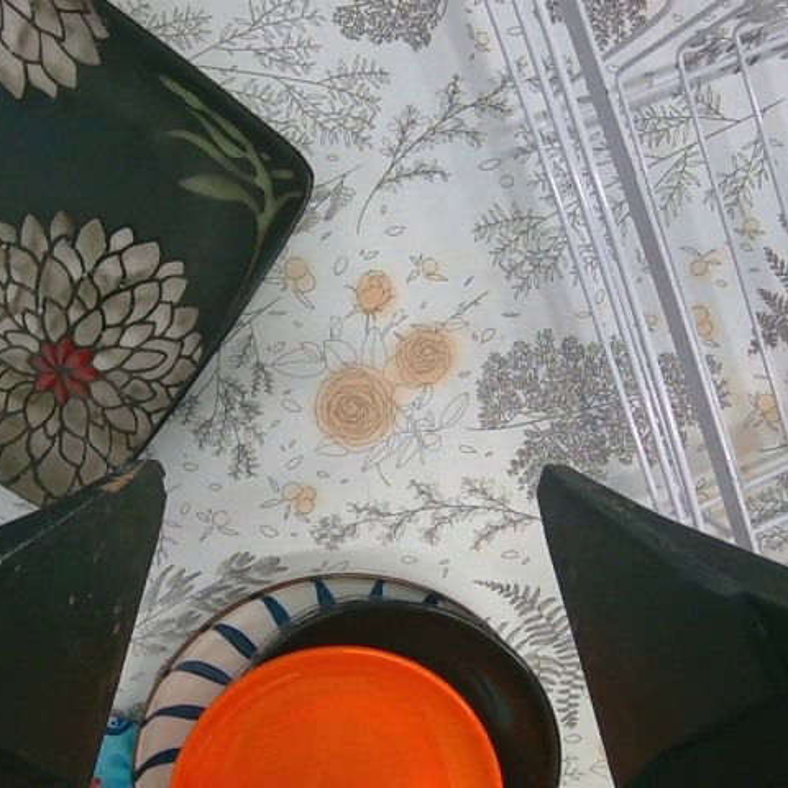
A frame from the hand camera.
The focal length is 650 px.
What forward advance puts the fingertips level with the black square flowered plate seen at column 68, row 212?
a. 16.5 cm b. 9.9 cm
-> a. 16.5 cm
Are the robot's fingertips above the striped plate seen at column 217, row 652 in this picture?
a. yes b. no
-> a. yes
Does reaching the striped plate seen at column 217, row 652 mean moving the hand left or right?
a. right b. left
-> b. left
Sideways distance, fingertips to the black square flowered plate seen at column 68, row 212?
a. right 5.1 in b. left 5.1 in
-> b. left 5.1 in
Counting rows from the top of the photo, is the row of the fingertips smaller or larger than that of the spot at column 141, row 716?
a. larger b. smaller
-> b. smaller
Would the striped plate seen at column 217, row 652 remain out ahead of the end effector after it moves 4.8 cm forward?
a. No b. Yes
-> a. No
